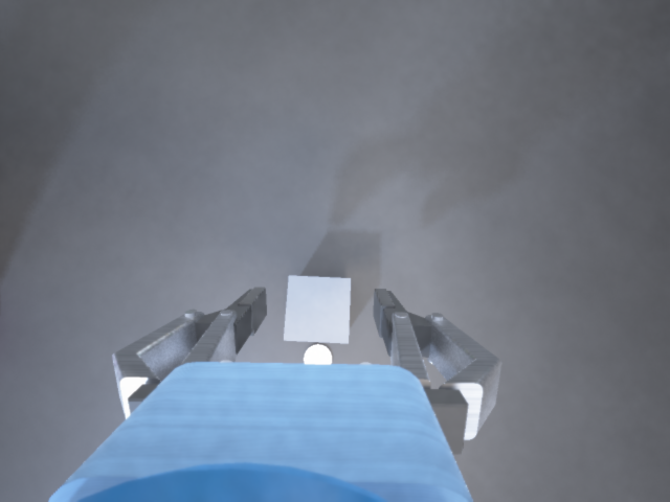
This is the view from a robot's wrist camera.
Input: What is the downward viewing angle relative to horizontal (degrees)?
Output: 79 deg
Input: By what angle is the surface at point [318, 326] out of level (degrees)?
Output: 0 deg
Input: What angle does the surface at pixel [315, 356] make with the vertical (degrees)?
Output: 90 deg
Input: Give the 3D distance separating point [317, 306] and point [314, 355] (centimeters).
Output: 6 cm
